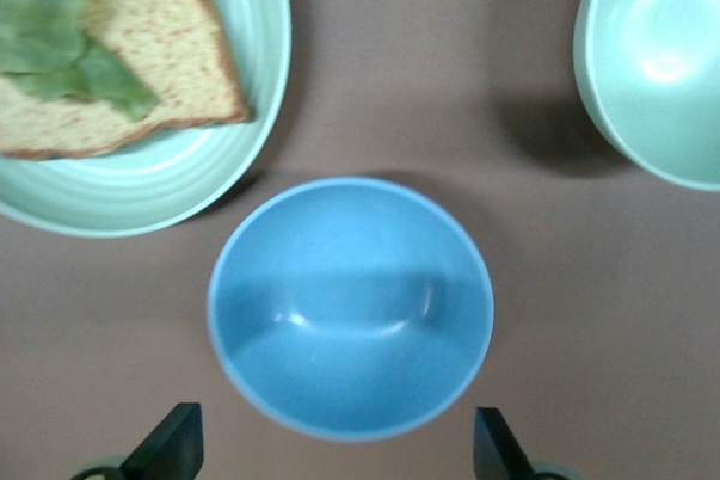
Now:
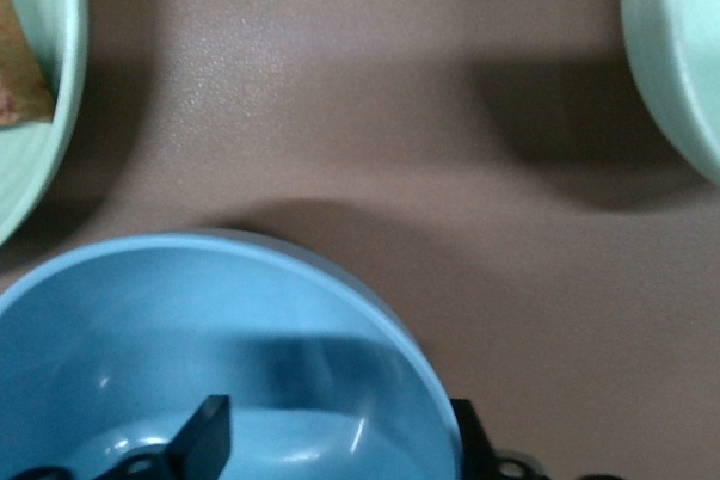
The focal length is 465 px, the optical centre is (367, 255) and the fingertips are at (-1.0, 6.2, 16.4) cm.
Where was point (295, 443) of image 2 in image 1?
[380, 326]
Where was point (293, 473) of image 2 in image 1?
[380, 344]
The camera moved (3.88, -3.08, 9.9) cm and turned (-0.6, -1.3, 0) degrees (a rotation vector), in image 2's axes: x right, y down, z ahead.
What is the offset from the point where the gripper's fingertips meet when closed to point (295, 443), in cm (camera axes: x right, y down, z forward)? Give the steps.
Same point in image 1: (380, 326)
Lens distortion: small
Corrected for the turn = (380, 326) rotated by (0.6, 1.3, 0) degrees = (391, 321)
Disparity in y = 321 - 443 = -122 px
Pixels from centre = 321 - 255 = 66 px
Depth = (focal length · move down - pixels from centre · move ahead) / disparity = (465 · (-3.08) - 66 · 9.9) / (-122) = (-1432.2 - 653.4) / (-122) = -2085.6 / (-122) = 17.1 cm
Right of the camera = (x - centre x) · depth / focal length = (295 - 367) · 17.1 / 465 = -2.6 cm
Down from the camera = (y - centre y) · depth / focal length = (443 - 255) · 17.1 / 465 = 6.9 cm
Offset = (right, down, depth) - fingertips = (-2.6, 6.9, 17.1) - (-1.0, 6.2, 16.4) = (-1.6, 0.7, 0.7) cm
Would the fingertips close on that exact spot? maybe
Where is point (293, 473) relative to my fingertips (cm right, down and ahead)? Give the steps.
Same point in image 1: (380, 344)
Lens distortion: small
Corrected for the turn = (380, 344) rotated by (0.6, 1.3, 0) degrees = (391, 339)
Disparity in y = 339 - 473 = -134 px
Pixels from centre = 339 - 255 = 84 px
Depth = (focal length · move down - pixels from centre · move ahead) / disparity = (465 · (-3.08) - 84 · 9.9) / (-134) = (-1432.2 - 831.6) / (-134) = -2263.8 / (-134) = 16.9 cm
Right of the camera = (x - centre x) · depth / focal length = (293 - 367) · 16.9 / 465 = -2.7 cm
Down from the camera = (y - centre y) · depth / focal length = (473 - 255) · 16.9 / 465 = 7.9 cm
Offset = (right, down, depth) - fingertips = (-2.7, 7.9, 16.9) - (-1.0, 6.2, 16.4) = (-1.7, 1.7, 0.5) cm
Would the fingertips close on that exact spot? maybe
